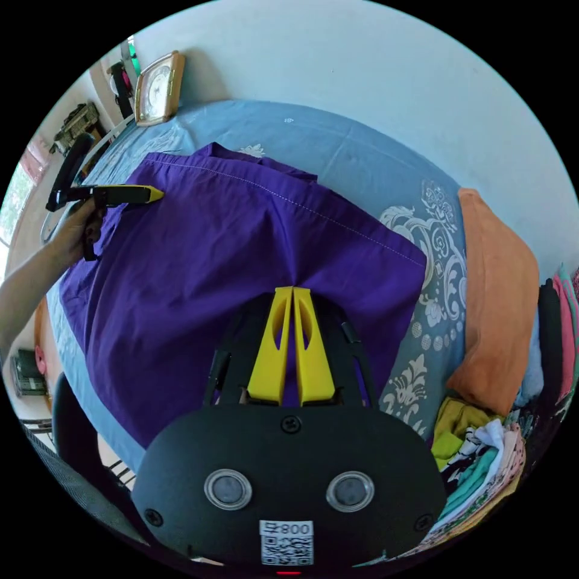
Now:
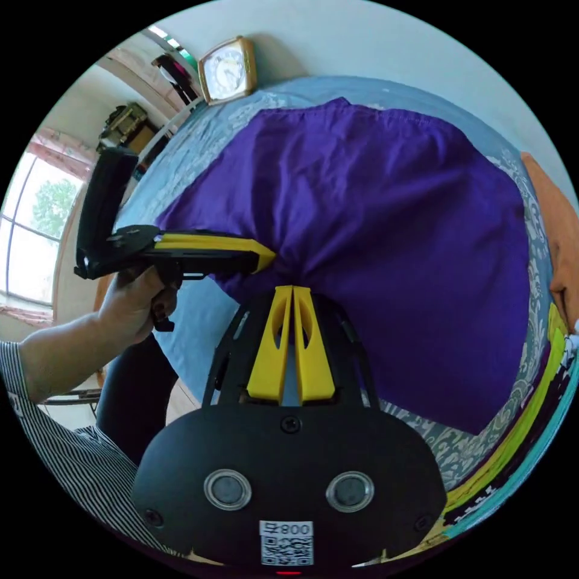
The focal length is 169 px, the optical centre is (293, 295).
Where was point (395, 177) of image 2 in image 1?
[197, 289]
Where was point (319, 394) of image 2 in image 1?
on the gripper
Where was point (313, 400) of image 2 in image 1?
on the gripper
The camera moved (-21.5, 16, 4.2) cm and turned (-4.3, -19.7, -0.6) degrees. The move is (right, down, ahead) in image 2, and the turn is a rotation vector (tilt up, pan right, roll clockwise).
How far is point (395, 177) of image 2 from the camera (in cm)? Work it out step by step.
Same point in image 1: (197, 289)
Lens distortion: too large to triangulate
Estimated depth: about 19.9 cm
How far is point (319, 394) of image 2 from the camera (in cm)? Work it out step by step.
Same point in image 1: it moves with the camera, so can't triangulate
Estimated depth: about 6.1 cm
